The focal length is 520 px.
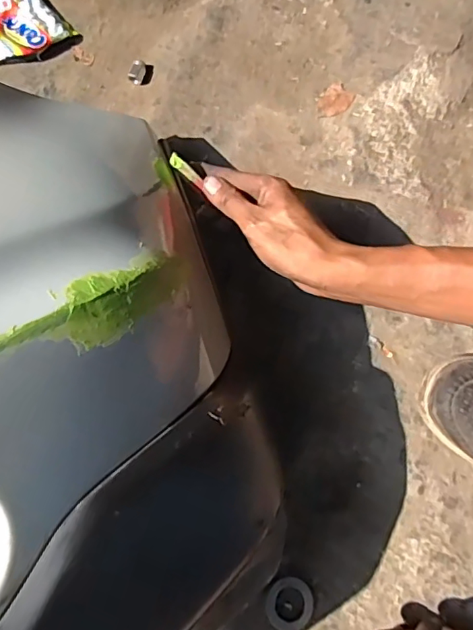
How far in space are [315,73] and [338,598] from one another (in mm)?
563

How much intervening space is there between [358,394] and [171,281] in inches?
10.59

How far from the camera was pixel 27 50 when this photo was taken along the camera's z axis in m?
0.581

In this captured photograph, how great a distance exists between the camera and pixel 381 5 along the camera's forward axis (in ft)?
2.037

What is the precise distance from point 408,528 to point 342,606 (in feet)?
0.307

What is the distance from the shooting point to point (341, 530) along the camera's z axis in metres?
0.543

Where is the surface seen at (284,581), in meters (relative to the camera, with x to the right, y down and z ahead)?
(0.037, 0.234, 0.518)

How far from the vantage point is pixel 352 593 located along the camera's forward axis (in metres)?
0.534

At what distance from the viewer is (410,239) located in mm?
589

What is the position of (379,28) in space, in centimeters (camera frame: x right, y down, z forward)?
(17.2, -35.4, 62.1)

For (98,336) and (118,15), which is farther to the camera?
(118,15)

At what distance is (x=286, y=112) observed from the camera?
619 millimetres

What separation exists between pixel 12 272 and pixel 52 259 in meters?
0.030

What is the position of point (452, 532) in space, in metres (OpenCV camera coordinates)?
(0.194, 0.195, 0.548)

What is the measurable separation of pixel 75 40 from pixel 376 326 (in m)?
0.502

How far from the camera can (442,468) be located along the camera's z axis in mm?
555

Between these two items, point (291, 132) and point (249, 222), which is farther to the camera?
point (291, 132)

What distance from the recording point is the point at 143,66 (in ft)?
1.989

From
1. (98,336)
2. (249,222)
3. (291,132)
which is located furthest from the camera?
(291,132)

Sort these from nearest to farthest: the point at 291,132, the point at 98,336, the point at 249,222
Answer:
the point at 98,336 → the point at 249,222 → the point at 291,132

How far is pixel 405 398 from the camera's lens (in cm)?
55.5

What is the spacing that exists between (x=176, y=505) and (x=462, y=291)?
0.826ft
